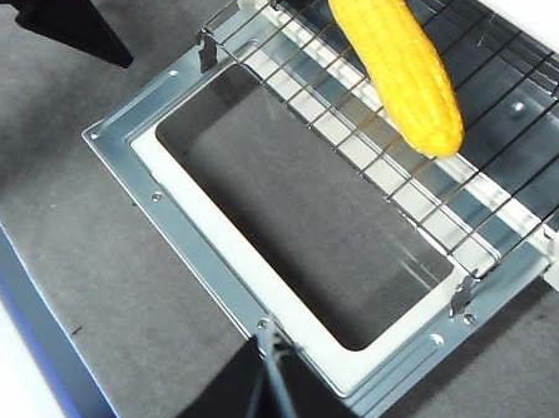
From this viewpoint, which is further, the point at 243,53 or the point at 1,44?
the point at 1,44

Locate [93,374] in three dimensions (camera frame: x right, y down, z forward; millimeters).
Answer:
(-132, 118, 392)

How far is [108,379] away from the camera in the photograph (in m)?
0.39

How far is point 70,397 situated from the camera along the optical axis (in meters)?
0.39

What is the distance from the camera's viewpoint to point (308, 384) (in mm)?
101

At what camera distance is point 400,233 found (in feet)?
1.30

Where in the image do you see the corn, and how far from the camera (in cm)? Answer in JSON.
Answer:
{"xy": [396, 54], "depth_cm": 34.2}

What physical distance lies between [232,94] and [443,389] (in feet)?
0.91

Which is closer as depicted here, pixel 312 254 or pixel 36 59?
pixel 312 254

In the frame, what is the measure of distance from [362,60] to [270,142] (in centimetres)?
10.8

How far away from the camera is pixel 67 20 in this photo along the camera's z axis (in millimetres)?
409

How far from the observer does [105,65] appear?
0.50 meters

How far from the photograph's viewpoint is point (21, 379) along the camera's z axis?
40.1cm

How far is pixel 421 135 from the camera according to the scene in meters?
0.33

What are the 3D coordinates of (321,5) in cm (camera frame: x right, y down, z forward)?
(3.2, -15.6, 44.5)

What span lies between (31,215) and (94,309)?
0.10 metres

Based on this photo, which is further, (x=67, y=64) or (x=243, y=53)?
(x=67, y=64)

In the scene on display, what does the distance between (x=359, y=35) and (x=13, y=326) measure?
0.32m
